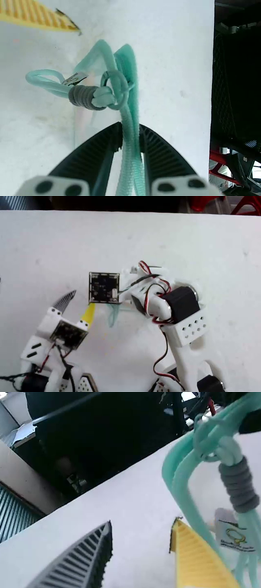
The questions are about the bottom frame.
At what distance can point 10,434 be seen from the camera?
1.764 meters

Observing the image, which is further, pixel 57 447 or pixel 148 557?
pixel 57 447

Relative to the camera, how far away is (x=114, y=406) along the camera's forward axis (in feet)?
2.008

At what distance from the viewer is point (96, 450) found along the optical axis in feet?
2.310

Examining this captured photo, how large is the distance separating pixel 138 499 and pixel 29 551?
258mm

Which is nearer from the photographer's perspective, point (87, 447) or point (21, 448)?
point (87, 447)

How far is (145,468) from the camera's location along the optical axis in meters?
0.484

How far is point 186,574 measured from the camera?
0.091 metres

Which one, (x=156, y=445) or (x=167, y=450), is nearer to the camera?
(x=167, y=450)

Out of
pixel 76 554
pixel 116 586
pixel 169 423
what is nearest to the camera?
pixel 76 554

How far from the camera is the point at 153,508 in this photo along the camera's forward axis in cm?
38.0

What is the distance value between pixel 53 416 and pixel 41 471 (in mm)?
1120

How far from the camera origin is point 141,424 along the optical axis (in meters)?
0.709

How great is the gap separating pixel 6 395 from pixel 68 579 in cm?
233.7

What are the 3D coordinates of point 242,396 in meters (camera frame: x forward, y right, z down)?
(0.114, 0.058, -0.048)

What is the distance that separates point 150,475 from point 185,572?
0.372m

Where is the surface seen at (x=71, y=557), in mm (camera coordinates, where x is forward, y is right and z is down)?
(100, -27, 30)

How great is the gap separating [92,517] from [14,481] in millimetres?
957

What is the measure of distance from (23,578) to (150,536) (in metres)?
0.256

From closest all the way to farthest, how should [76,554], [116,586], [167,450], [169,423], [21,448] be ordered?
[76,554], [116,586], [167,450], [169,423], [21,448]

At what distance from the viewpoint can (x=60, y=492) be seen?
1681 millimetres

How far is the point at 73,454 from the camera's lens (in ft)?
2.310

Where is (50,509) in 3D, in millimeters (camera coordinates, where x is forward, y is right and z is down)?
(1388, -505, 125)
